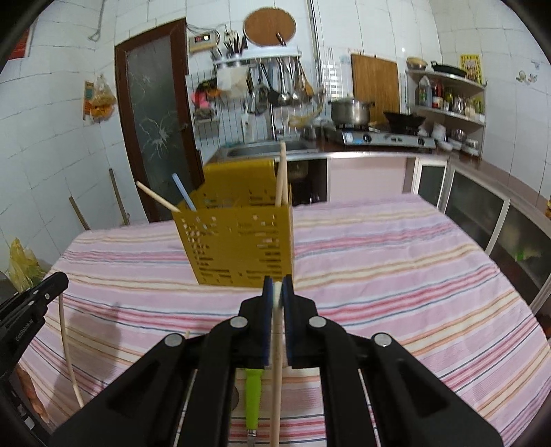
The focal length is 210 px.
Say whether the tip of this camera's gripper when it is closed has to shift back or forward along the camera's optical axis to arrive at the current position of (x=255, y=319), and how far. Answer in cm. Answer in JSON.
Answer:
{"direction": "back", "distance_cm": 5.0}

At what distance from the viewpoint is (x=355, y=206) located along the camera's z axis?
0.47 metres

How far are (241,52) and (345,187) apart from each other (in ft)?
3.78

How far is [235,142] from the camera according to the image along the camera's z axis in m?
1.45

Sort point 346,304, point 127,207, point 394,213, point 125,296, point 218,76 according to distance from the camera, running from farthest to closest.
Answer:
point 127,207, point 218,76, point 394,213, point 125,296, point 346,304

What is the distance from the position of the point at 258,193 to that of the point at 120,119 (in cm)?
175.8

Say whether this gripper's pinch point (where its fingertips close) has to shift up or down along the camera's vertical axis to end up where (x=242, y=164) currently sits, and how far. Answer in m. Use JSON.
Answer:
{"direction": "up", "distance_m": 0.126}

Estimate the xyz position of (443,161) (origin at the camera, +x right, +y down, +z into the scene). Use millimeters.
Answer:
(1119, -434, 1044)

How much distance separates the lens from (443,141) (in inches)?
47.89

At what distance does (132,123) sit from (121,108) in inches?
7.50

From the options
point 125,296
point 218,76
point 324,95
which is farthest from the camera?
point 324,95

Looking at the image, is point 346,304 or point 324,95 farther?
point 324,95

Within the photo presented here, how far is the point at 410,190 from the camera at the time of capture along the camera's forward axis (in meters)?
1.15

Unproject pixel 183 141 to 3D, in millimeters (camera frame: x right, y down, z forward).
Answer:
(-711, -646, 1424)

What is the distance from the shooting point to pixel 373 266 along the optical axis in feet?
1.01

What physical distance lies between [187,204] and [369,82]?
5.491 ft

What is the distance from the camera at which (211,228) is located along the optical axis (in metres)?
0.26

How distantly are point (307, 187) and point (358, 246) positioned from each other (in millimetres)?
1067

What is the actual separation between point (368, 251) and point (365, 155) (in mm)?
831

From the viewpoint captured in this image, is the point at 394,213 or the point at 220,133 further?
the point at 220,133

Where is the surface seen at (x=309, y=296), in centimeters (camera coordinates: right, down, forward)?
(4.5, 9.6, 27.8)

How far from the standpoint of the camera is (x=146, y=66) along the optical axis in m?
1.05

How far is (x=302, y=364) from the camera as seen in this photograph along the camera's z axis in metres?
0.06

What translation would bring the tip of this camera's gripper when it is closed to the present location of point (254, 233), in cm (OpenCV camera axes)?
(-2.7, -2.7, 12.8)

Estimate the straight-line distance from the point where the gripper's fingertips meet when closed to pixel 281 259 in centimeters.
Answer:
14.4

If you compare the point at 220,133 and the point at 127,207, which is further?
the point at 127,207

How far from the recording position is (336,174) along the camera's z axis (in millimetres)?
1076
